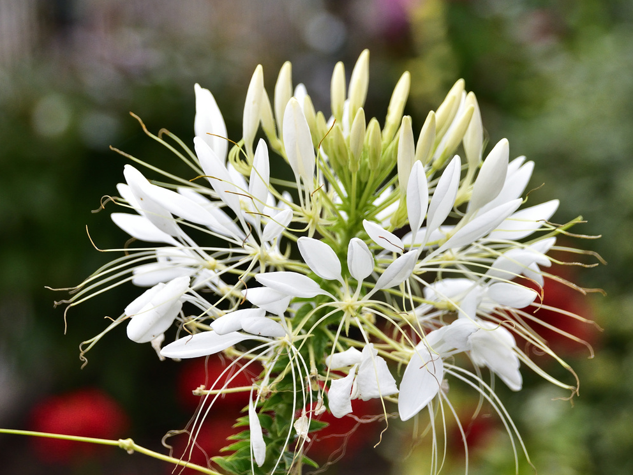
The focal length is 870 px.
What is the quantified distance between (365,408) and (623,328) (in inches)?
35.3

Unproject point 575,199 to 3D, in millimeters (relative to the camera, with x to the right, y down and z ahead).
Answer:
(932, -137, 3067)

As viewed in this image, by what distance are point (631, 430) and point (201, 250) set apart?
6.84 feet

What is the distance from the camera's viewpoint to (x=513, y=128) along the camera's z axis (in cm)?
374

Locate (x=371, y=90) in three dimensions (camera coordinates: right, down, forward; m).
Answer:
(0.30, -0.81, 4.77)

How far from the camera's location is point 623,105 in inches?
123

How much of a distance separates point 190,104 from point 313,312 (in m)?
2.75

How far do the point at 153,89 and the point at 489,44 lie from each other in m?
1.93

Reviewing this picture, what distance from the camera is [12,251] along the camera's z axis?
3184 millimetres

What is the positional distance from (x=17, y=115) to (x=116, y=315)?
81cm

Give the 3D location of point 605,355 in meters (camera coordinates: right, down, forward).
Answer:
(0.96, 0.39, 2.82)

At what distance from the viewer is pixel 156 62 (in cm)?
349

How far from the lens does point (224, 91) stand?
11.2 ft

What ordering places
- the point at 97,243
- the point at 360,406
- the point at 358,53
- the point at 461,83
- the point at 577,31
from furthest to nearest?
the point at 358,53 > the point at 577,31 > the point at 97,243 > the point at 360,406 > the point at 461,83

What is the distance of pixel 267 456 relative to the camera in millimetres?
731

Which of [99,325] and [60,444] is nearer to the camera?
[60,444]

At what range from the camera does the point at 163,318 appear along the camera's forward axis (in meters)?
0.74

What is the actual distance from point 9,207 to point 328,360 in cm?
266

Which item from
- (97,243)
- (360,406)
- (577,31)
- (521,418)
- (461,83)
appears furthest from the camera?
(577,31)

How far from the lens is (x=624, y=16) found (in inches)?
163

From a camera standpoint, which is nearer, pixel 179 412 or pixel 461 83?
pixel 461 83

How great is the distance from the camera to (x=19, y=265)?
10.3 feet
